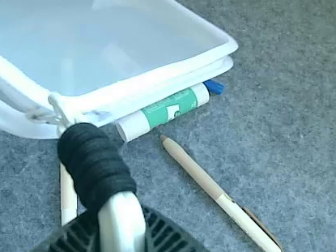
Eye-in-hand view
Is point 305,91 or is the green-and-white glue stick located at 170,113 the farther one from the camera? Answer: point 305,91
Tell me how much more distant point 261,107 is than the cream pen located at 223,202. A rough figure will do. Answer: around 52 millimetres
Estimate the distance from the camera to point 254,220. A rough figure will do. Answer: around 298 millimetres
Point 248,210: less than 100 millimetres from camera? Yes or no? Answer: no
